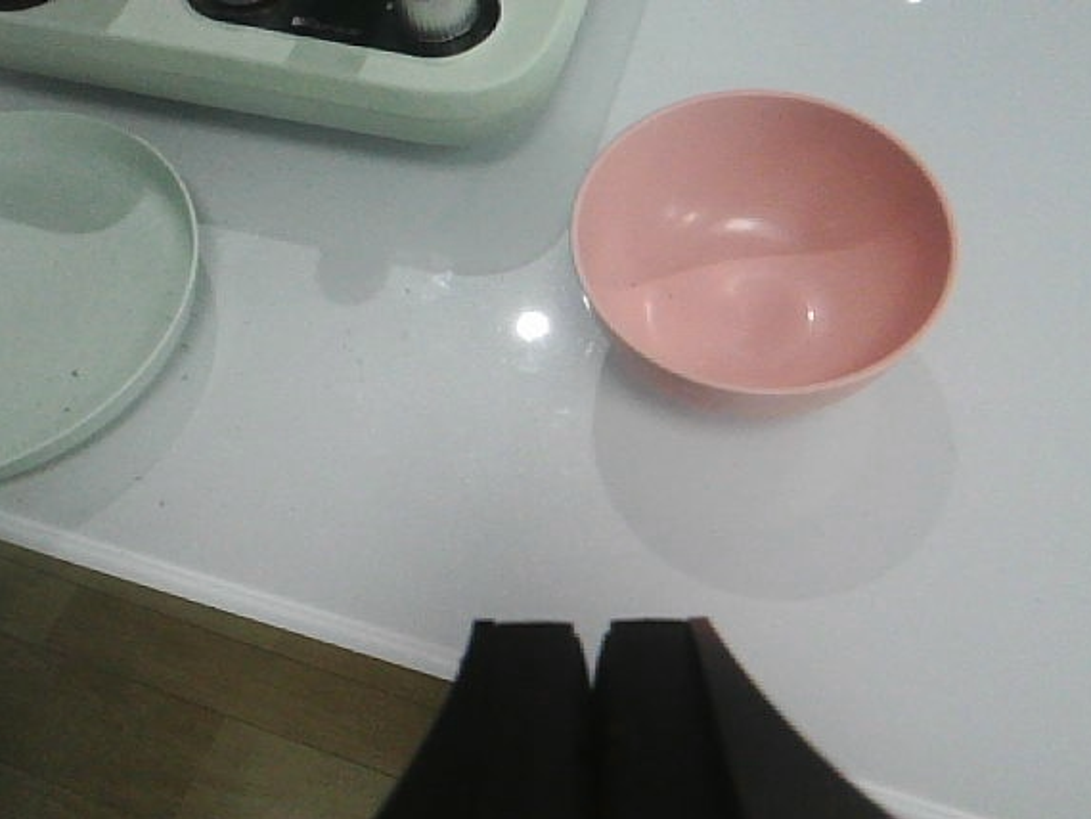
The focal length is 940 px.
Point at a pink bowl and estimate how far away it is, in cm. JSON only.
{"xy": [764, 240], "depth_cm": 38.2}
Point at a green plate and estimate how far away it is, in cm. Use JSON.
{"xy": [79, 215], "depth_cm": 41.3}
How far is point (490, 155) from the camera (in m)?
0.431
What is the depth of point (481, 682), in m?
0.097
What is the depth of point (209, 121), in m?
0.443
